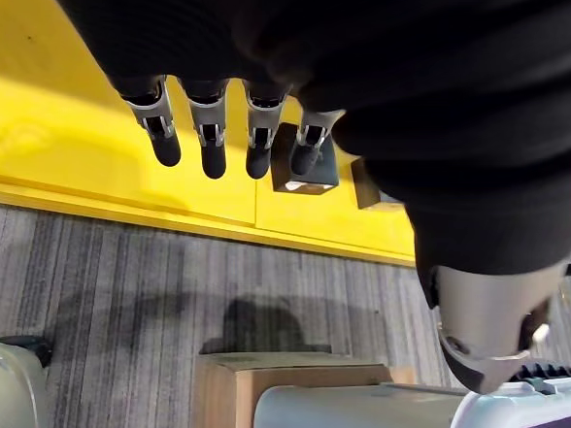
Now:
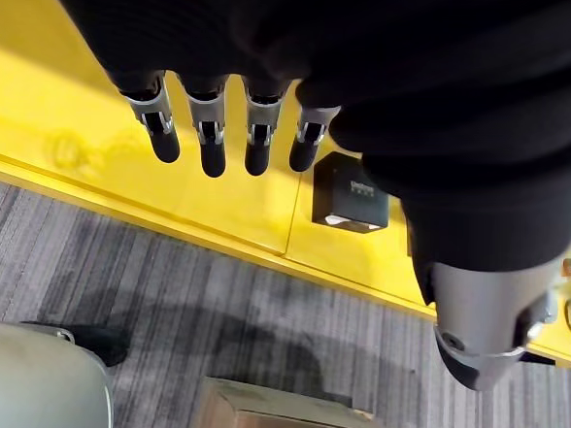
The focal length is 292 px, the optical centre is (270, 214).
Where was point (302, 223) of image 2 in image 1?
[265, 193]
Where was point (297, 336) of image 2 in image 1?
[274, 300]
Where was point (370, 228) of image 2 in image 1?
[325, 188]
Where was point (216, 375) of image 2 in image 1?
[207, 351]
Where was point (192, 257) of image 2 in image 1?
[164, 246]
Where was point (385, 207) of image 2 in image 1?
[334, 167]
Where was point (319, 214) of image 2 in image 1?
[280, 182]
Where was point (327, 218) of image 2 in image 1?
[287, 185]
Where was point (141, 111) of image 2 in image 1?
on the gripper
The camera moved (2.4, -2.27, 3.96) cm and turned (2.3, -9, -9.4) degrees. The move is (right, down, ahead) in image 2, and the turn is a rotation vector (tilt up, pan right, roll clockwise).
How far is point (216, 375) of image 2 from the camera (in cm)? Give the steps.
Same point in image 1: (207, 351)
Lens distortion: small
Without the rotation = (207, 351) rotated by (-2.3, 9, 9.4) degrees = (231, 353)
Shift in y = 353 - 375 = -22 px
Pixels from centre = 353 - 214 = 139 px
Depth = (focal length * move down - pixels from centre * move ahead) / shift = (292 * (-2.27) - 139 * 3.96) / (-22) = (-662.84 - 550.44) / (-22) = -1213.28 / (-22) = 55.1 cm
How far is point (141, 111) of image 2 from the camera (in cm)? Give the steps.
Same point in image 1: it moves with the camera, so can't triangulate
Depth by eye ~ 12.8 cm
